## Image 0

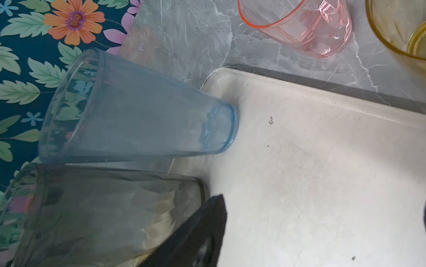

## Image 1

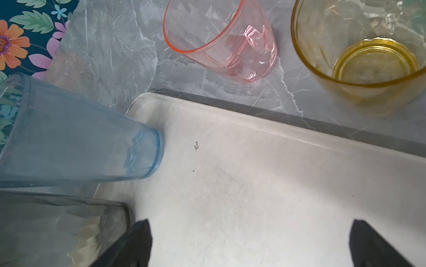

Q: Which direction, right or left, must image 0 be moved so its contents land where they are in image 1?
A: Left
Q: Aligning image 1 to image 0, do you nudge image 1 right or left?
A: Right
